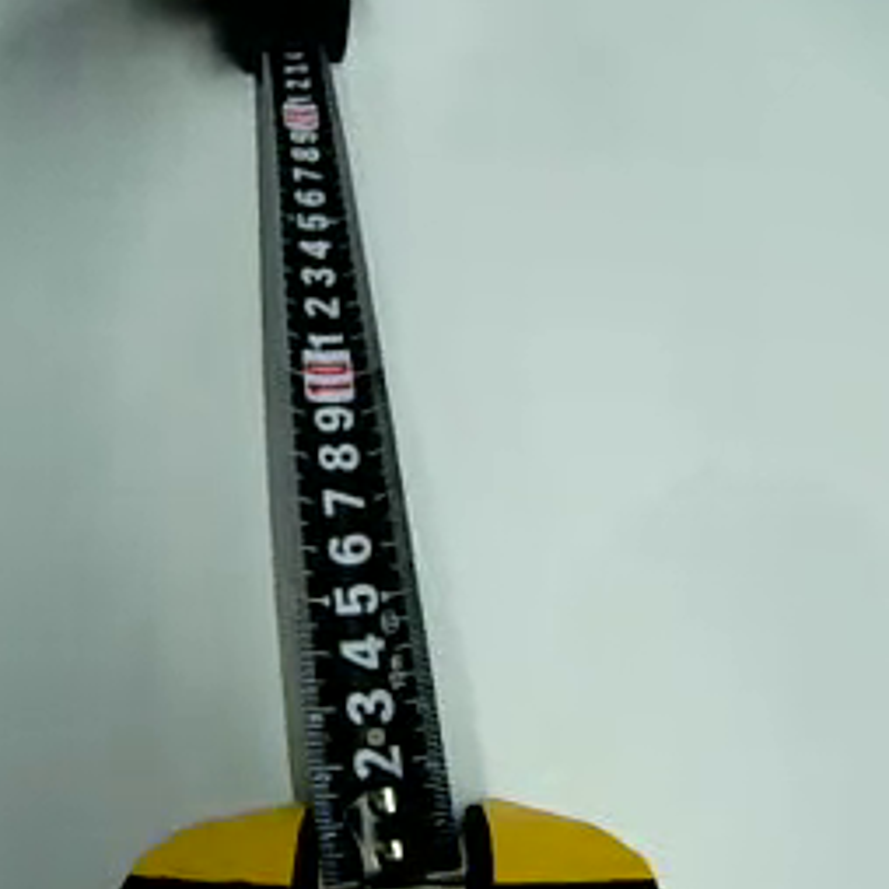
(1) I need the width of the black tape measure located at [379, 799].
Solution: Somewhere near 0.024 metres.
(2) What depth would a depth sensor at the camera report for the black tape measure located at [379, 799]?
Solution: Depth: 0.115 metres.
